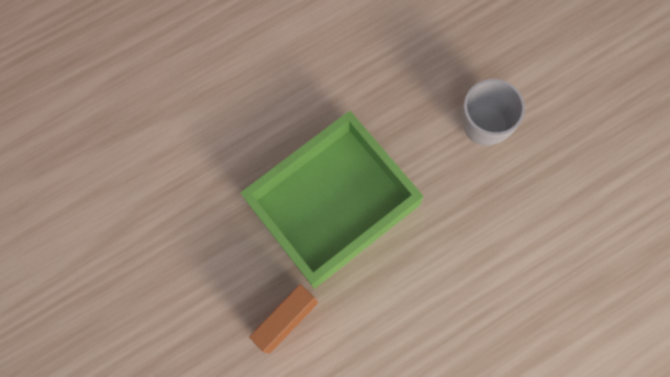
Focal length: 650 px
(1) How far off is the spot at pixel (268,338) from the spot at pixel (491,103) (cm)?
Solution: 28.8
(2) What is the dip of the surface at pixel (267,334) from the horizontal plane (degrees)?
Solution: 0
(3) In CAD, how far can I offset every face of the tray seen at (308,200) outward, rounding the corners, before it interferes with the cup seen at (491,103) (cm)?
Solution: 6.9
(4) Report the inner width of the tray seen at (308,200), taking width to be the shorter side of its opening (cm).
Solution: 8.6
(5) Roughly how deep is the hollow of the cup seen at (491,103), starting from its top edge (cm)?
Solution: 4.2
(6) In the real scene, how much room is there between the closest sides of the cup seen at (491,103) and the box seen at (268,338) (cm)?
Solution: 19.5
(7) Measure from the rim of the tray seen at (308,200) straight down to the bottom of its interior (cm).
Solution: 2.5
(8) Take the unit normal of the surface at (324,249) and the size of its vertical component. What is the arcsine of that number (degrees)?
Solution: 90
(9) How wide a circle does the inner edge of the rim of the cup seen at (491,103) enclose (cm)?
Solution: 4.7
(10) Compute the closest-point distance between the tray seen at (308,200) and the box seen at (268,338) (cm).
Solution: 0.6
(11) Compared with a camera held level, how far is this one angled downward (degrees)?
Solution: 75
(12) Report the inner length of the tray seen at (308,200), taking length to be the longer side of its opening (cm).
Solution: 10.6
